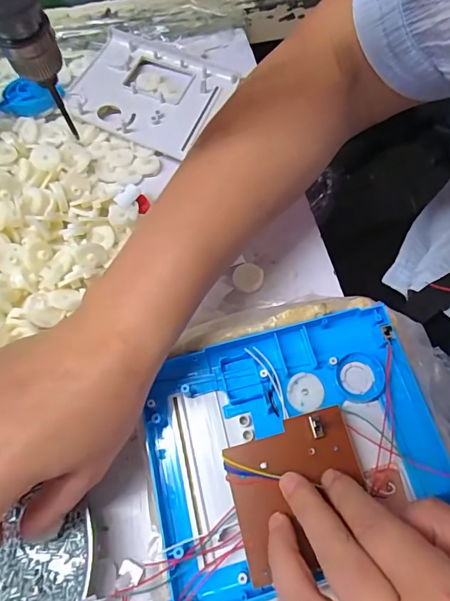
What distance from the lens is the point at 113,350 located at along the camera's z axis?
0.670ft

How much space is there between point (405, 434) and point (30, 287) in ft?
0.90

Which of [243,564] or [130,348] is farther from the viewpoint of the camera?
[243,564]

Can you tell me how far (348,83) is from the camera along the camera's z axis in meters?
0.25

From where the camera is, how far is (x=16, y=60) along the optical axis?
17.5 centimetres

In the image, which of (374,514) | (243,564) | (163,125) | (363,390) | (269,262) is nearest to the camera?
(374,514)

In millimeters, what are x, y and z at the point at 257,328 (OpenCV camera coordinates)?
(21, 17, 268)

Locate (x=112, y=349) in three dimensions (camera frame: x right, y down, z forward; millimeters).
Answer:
(-54, 23, 205)

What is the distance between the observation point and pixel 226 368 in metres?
0.27

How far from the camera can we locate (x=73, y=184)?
0.34 metres

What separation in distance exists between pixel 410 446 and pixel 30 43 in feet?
0.92

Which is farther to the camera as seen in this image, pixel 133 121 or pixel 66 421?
pixel 133 121

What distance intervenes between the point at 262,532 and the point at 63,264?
22.7 cm

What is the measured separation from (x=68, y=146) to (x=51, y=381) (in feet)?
0.82

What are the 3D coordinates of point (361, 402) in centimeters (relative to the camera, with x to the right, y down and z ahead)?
(8.5, 6.2, 25.7)

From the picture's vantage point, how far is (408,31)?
206 mm

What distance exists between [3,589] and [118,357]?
16.0 centimetres

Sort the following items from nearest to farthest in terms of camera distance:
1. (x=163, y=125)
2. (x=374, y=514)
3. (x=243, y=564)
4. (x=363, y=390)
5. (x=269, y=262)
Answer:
(x=374, y=514) → (x=243, y=564) → (x=363, y=390) → (x=269, y=262) → (x=163, y=125)

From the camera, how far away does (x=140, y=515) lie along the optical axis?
0.27 m

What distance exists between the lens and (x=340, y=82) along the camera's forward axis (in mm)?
249

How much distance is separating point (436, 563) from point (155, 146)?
347 millimetres

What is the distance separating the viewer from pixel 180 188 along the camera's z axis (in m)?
0.24

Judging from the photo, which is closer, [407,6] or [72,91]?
[407,6]
